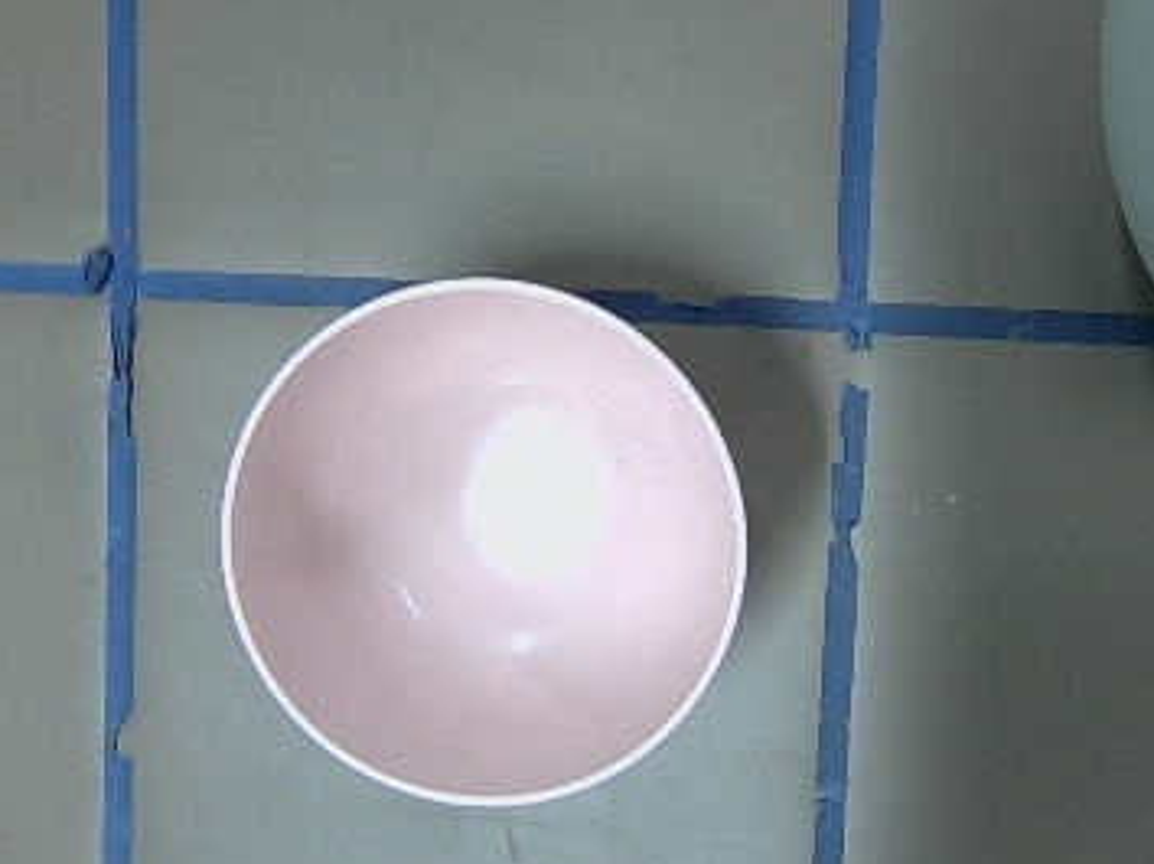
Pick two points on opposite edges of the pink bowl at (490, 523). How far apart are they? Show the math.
Physical size: about 14.7 cm
Edges: (484, 282), (484, 803)
Size in the image = 803 - 282 = 521 px
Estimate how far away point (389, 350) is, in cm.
44.3
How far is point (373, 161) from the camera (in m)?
0.483
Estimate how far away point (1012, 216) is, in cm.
46.9
